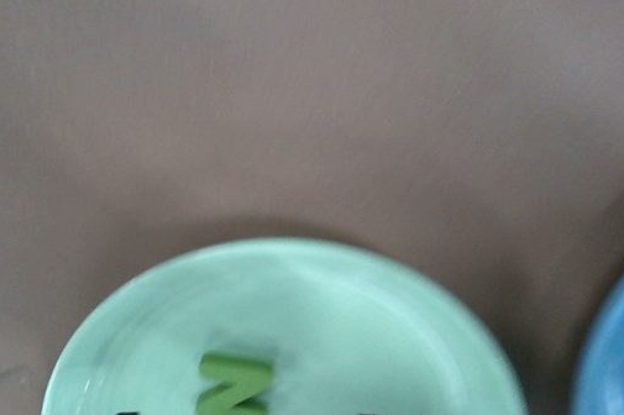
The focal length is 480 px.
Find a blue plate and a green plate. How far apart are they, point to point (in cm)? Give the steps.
Blue plate: at (622, 400), depth ≈ 20.0 cm
Green plate: at (357, 335), depth ≈ 19.8 cm
Difference across the image ≈ 11.6 cm
Depth difference = 20.0 − 19.8 = 0.2 cm
Total distance = √(difference across the image² + depth difference²) = √(11.6² + 0.2²) = 11.6 cm
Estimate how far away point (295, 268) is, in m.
0.185
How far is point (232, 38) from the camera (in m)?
0.169
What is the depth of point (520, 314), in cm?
19.9
